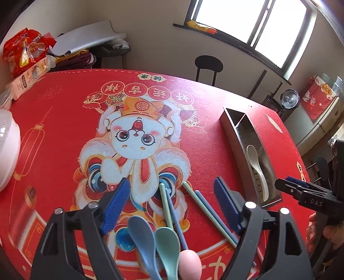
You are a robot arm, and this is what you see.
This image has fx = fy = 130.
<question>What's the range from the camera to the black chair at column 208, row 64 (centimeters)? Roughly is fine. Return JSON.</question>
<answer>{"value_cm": 82}</answer>
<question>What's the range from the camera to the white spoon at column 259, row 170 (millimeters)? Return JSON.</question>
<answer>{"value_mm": 262}</answer>
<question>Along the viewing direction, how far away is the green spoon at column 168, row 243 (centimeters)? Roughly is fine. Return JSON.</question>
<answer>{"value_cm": 15}</answer>
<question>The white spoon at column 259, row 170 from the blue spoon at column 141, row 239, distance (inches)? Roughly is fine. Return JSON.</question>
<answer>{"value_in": 11}</answer>
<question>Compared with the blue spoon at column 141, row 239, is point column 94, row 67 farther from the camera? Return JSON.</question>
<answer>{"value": true}</answer>
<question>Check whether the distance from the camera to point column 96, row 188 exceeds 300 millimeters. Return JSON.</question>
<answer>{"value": false}</answer>
